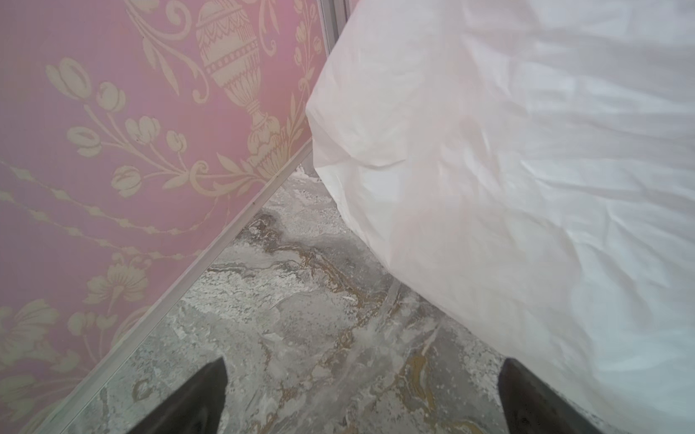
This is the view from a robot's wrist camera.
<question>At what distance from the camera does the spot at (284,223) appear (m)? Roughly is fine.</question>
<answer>~0.28 m</answer>
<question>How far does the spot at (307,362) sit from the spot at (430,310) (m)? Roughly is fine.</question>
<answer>~0.09 m</answer>
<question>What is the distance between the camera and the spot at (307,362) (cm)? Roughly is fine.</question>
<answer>~19 cm</answer>
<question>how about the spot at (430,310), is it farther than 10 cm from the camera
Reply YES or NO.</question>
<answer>YES</answer>
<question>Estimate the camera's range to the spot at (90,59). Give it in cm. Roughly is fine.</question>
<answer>~21 cm</answer>
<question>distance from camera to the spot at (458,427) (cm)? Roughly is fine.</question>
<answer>~15 cm</answer>
